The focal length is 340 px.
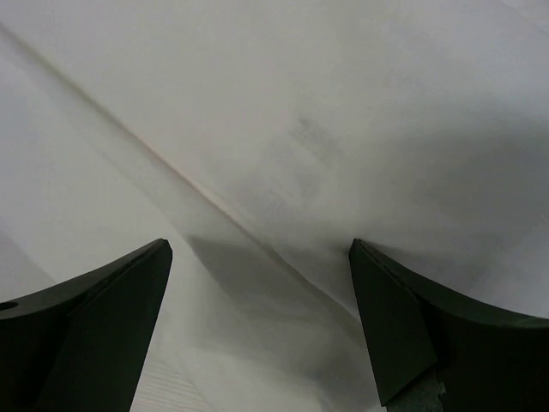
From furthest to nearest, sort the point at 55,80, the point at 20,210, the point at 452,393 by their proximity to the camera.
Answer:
the point at 20,210 > the point at 55,80 > the point at 452,393

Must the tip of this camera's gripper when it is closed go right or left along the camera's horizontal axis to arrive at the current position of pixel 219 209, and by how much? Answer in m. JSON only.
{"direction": "left", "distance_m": 0.021}

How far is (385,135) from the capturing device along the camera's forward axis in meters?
0.13

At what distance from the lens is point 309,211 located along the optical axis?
151 mm

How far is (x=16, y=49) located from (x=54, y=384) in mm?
190

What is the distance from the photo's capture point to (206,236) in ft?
0.57

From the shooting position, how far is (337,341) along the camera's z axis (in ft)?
0.54

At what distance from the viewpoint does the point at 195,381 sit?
20.4 cm

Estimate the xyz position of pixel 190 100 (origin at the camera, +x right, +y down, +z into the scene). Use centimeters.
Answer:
(-3.9, -5.1, 15.6)

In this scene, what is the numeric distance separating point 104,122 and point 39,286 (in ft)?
0.44

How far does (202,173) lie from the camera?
0.16 m

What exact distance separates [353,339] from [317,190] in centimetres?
7.4

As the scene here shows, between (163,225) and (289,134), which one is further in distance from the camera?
(163,225)

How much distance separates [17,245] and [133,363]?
17.2 centimetres

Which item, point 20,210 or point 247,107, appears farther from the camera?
point 20,210

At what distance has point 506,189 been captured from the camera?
4.85 inches

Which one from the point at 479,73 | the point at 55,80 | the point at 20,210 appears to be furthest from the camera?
the point at 20,210

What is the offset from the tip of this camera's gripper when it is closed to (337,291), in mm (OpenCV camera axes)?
(36, 21, 7)

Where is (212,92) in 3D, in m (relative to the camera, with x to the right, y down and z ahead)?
(-0.028, -0.054, 0.151)

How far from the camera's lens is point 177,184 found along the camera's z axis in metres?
0.17

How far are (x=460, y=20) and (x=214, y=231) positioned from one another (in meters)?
0.13

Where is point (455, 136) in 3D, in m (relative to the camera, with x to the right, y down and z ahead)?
(0.067, -0.028, 0.124)

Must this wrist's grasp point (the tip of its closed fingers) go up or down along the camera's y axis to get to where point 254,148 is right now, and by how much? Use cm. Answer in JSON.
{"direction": "up", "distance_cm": 4.5}

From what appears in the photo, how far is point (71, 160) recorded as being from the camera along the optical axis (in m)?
0.19

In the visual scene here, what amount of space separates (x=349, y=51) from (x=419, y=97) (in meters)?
0.03

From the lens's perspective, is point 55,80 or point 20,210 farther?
point 20,210

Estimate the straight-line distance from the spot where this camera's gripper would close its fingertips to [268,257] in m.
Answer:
0.02
